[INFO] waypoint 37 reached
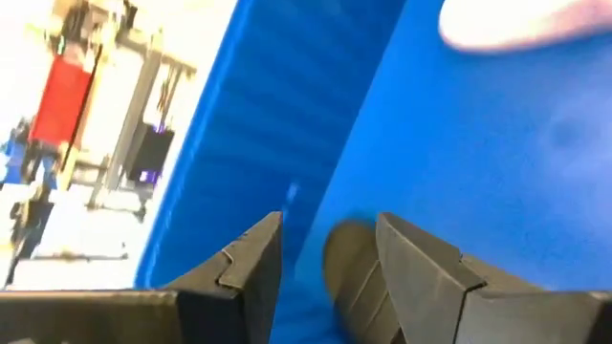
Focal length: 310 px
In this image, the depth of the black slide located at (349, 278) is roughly 32.8 centimetres.
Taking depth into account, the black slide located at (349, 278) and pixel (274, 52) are 24.0 centimetres apart.
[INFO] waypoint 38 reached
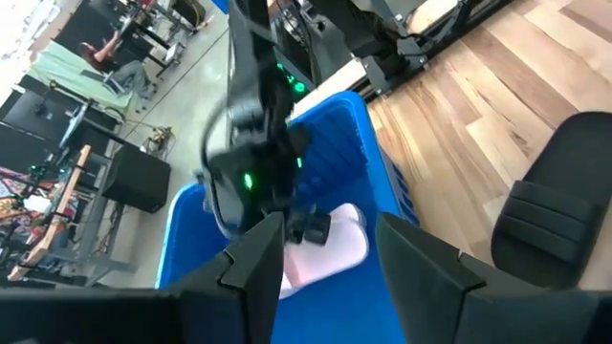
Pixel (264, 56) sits 34.1 centimetres from the camera.
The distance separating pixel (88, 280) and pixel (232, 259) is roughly 366.0 centimetres.
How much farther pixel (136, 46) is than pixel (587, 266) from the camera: 474.9 centimetres.
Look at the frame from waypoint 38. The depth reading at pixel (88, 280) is 291.6 centimetres.
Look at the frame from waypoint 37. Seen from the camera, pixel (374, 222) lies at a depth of 36.5 centimetres.
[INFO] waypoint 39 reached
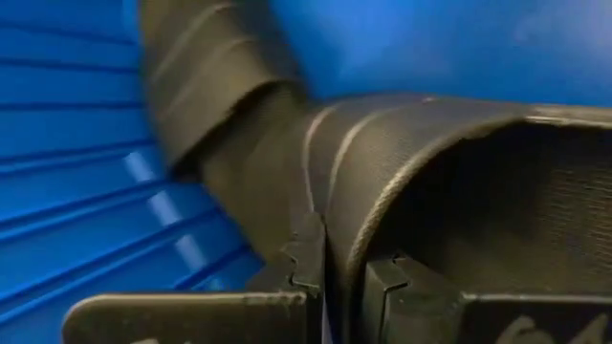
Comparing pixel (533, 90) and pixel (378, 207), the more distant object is pixel (533, 90).
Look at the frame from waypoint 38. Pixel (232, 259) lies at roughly 6.9 centimetres from the camera.
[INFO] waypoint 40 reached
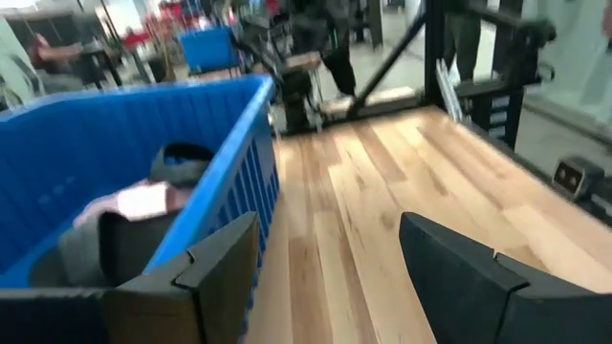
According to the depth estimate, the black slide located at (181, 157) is 49.8 centimetres from the camera.
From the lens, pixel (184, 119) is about 58.3 centimetres away.
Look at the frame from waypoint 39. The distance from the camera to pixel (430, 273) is 6.4 centimetres.
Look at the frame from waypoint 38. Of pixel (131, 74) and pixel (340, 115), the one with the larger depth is pixel (131, 74).
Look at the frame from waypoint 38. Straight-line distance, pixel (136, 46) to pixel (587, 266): 615.5 centimetres.
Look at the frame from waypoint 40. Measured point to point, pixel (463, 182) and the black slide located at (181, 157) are 46.6 centimetres apart.
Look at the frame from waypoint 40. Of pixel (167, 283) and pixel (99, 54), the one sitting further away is pixel (99, 54).
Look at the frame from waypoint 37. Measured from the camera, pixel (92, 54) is 260.2 centimetres away.
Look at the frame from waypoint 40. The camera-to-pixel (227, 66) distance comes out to 203.2 centimetres.
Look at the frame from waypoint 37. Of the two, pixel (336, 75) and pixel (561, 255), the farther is pixel (336, 75).
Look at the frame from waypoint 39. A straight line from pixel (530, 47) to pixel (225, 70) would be 15.4 centimetres long.
